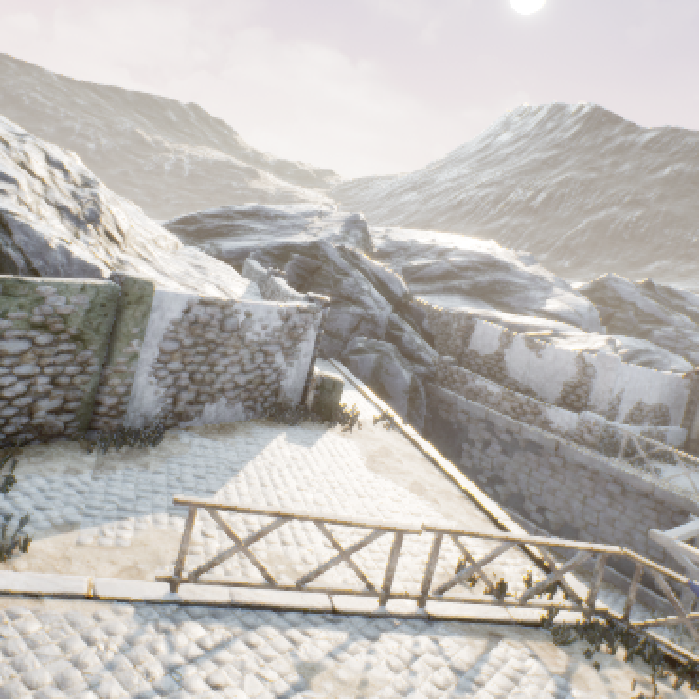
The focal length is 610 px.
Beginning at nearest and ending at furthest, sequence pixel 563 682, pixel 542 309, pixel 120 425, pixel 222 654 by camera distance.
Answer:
pixel 222 654
pixel 563 682
pixel 120 425
pixel 542 309

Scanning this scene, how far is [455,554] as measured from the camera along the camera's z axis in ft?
37.5

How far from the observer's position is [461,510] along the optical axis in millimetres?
13418

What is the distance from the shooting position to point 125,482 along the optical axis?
34.9 ft

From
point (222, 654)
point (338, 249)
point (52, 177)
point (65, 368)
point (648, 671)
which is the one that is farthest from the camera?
point (338, 249)

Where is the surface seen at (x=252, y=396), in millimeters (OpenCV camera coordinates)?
(-2404, 1060, 15271)

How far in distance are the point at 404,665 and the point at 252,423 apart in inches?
313

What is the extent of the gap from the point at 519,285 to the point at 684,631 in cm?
2239

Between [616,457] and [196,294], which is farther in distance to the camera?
[616,457]

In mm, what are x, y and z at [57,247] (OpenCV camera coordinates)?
(-6296, -2244, 12642)

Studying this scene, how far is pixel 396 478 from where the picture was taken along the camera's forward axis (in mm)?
14233

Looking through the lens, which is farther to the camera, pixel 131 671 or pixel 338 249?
pixel 338 249

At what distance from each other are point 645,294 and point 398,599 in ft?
131

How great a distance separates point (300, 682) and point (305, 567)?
91.5 inches

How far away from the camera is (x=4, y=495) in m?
9.27

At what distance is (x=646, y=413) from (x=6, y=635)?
22.4m

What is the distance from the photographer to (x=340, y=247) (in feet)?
90.2

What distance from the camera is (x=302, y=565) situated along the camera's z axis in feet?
31.8

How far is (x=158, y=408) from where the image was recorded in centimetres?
1300

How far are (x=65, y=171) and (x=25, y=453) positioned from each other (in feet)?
41.3

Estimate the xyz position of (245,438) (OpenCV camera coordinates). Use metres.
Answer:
(-2.37, 1.90, 14.10)

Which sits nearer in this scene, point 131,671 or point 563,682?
point 131,671

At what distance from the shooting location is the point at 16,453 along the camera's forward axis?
10.6 metres
